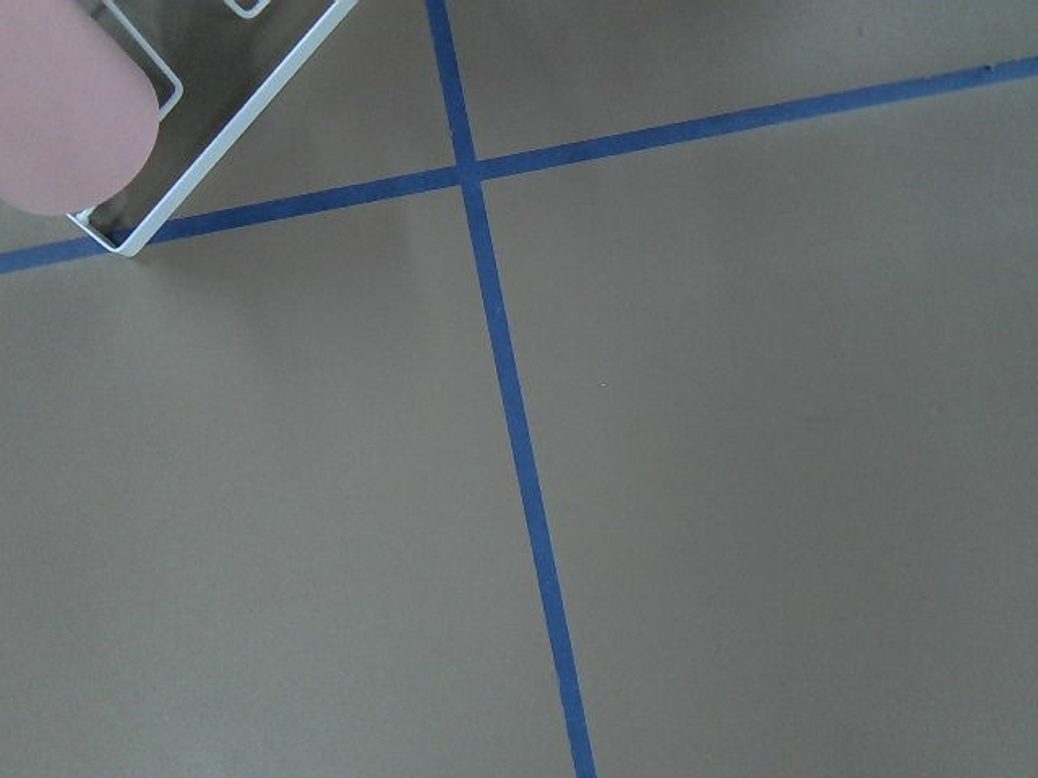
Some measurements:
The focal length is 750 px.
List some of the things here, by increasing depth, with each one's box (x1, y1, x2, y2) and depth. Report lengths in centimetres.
pink cup: [0, 0, 159, 214]; 27.3 cm
white wire rack: [68, 0, 357, 256]; 36.7 cm

